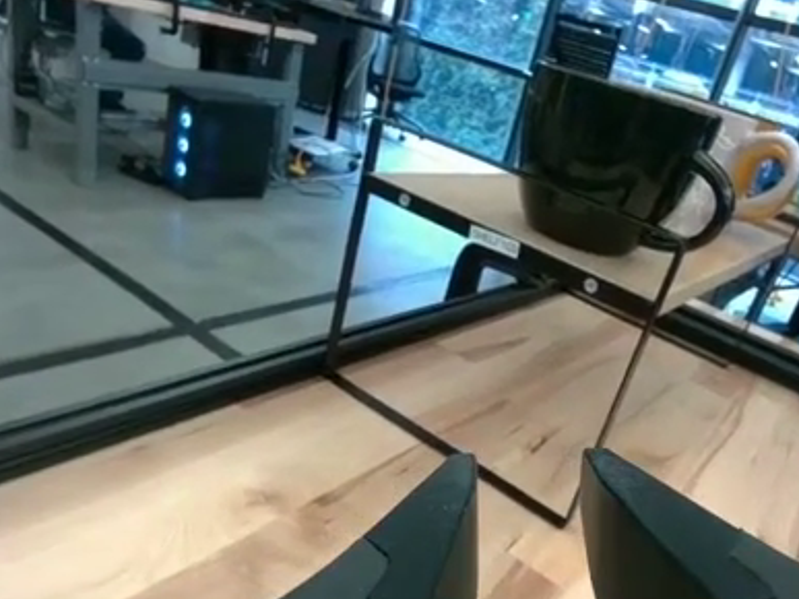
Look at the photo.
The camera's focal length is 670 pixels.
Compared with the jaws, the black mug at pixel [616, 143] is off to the right.
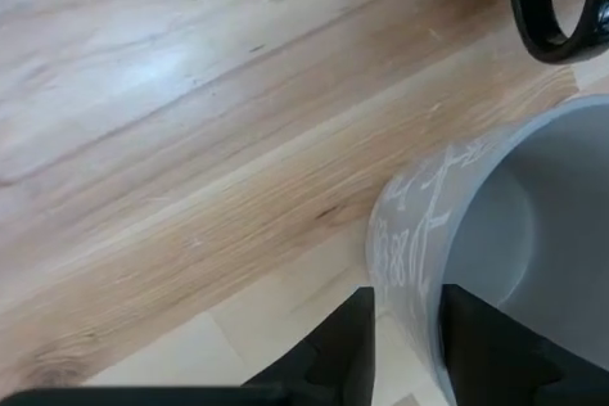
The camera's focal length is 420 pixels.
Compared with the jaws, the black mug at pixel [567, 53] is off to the right.
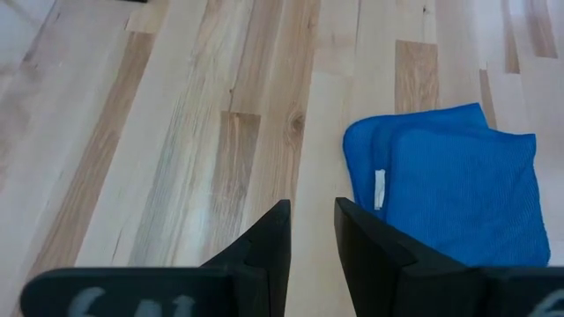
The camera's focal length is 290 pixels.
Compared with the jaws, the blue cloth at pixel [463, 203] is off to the right.
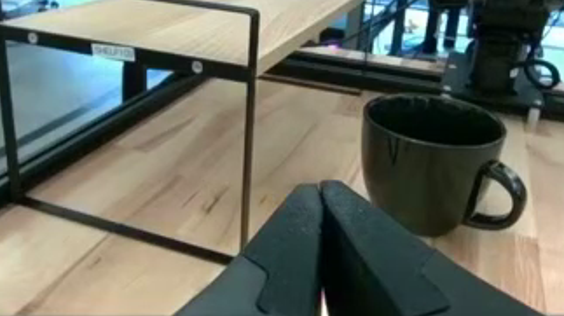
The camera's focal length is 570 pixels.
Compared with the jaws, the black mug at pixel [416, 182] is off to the right.
